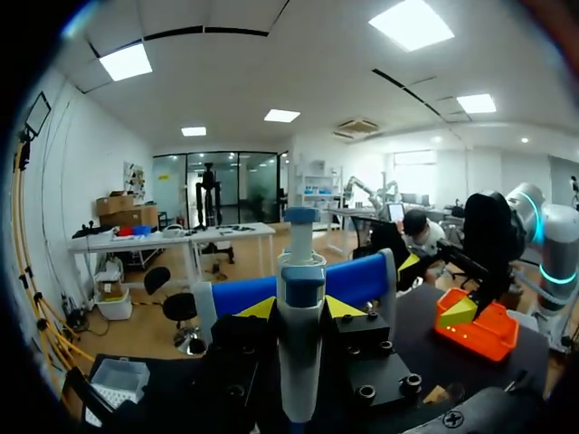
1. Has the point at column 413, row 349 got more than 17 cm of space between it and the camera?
yep
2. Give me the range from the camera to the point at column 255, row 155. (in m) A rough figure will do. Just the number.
5.52
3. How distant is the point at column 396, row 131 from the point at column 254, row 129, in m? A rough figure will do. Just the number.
3.34
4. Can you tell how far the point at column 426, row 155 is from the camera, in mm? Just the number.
4445
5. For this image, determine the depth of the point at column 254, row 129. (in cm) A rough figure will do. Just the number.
411
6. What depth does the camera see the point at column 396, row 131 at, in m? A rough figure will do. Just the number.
3.60
